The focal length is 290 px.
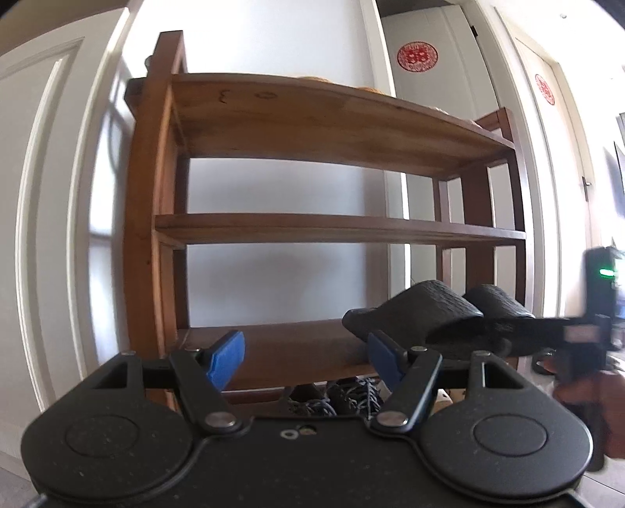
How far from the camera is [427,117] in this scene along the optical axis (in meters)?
0.414

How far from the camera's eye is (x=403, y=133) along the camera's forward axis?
0.483m

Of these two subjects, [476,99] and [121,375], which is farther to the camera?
[476,99]

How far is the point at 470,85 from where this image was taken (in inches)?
53.05

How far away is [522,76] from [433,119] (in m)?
1.711

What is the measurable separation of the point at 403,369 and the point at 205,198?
29.15 inches

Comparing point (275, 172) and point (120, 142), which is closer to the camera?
point (120, 142)

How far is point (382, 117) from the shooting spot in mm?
431

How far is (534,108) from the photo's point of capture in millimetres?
1232

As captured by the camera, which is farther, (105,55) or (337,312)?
(337,312)

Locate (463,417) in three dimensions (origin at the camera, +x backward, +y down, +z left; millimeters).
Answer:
(-62, 39, -39)

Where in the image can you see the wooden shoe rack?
(331, 231)

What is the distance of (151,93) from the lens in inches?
11.78

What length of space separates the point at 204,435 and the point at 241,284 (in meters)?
0.706

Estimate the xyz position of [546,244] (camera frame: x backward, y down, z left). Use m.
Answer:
(-1.119, -0.112, -1.147)

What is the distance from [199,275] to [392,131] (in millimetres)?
560

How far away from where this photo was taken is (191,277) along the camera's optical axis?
2.321 feet

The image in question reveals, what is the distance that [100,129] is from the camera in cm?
30.8
